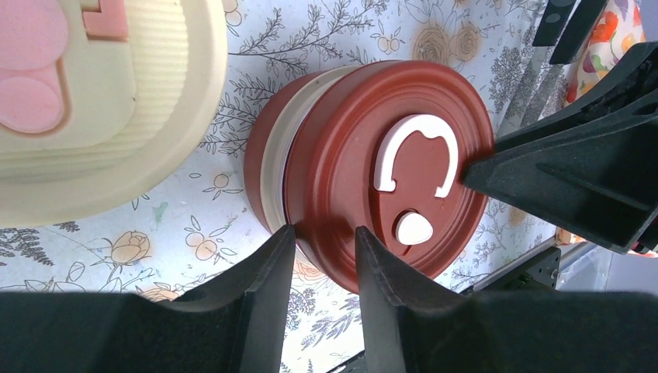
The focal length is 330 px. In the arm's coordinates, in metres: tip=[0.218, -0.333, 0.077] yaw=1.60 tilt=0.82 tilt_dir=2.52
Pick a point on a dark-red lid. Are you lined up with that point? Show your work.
Dark-red lid: at (389, 172)
Spot straight below the gripper: (325, 232)
Offset right in the image ~ 0.026 m
Offset up in the image ~ 0.026 m
Image right, in the arm's axes = (cos(yaw), sin(yaw)) = (cos(1.60), sin(1.60)) = (-0.029, 1.000)
Image up, in the arm's axes = (-sin(yaw), cos(yaw)) = (-1.000, -0.029)
Move = offset right * image right + offset up * image up = 0.026 * (-0.029, 1.000) + 0.026 * (-1.000, -0.029) = (-0.027, 0.025) m
New position = tip + move = (0.218, -0.333) + (-0.027, 0.025) = (0.191, -0.308) m
Distance to move = sqrt((-0.027)**2 + 0.025**2) = 0.037 m
Lined up (within 0.02 m)? 0.037 >= 0.02, so no
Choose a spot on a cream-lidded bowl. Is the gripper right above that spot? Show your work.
Cream-lidded bowl: at (117, 102)
Spot straight below the gripper: (325, 232)
Offset right in the image ~ -0.071 m
Offset up in the image ~ 0.056 m
Image right, in the arm's axes = (cos(yaw), sin(yaw)) = (cos(1.60), sin(1.60)) = (-0.029, 1.000)
Image up, in the arm's axes = (-sin(yaw), cos(yaw)) = (-1.000, -0.029)
Move = offset right * image right + offset up * image up = -0.071 * (-0.029, 1.000) + 0.056 * (-1.000, -0.029) = (-0.054, -0.073) m
New position = tip + move = (0.218, -0.333) + (-0.054, -0.073) = (0.164, -0.406) m
Distance to move = sqrt((-0.054)**2 + (-0.073)**2) = 0.091 m
Lined up (within 0.02 m)? 0.091 >= 0.02, so no
